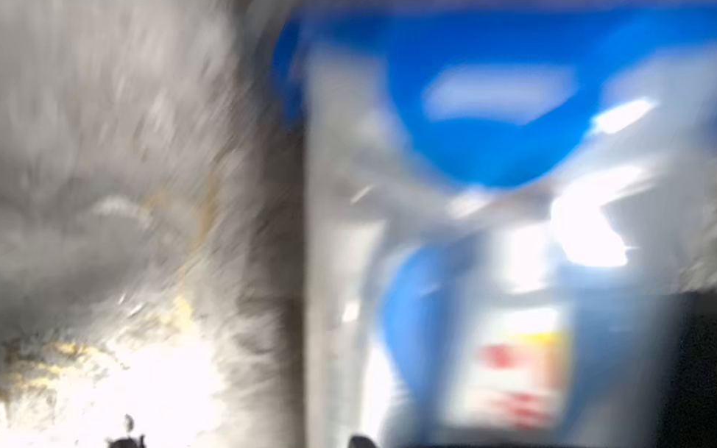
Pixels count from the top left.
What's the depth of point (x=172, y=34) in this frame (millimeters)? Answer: 118 millimeters
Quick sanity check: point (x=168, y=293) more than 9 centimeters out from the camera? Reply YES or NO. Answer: YES
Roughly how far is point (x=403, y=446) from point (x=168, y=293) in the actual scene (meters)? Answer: 0.073 meters
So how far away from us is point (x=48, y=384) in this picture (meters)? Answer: 0.108 meters
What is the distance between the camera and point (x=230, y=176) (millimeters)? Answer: 137 millimeters
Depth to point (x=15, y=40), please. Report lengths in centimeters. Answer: 9.2 centimeters
